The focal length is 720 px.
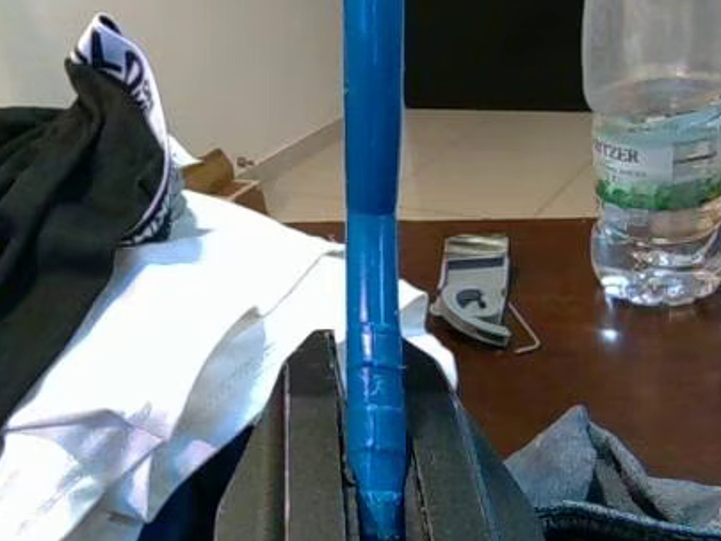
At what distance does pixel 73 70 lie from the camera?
0.285m

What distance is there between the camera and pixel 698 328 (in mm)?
436

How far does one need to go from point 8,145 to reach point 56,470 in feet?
0.421

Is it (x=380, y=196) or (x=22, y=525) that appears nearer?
(x=380, y=196)

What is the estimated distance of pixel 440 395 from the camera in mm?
87

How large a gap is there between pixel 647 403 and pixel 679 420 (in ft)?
0.060

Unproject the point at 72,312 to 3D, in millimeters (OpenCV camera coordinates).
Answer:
(-97, 14, 232)

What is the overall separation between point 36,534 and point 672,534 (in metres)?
0.174

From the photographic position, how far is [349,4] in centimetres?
7.6

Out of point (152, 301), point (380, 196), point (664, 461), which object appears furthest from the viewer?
point (664, 461)

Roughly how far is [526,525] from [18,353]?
0.197m

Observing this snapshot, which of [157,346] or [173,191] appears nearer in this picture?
[157,346]

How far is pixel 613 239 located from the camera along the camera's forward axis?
0.454 m

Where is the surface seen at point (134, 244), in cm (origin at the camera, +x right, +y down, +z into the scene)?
(-8.3, -1.0, 25.6)

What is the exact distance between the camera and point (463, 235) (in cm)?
53.2

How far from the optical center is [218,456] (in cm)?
24.0

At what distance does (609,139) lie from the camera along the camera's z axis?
0.421 meters
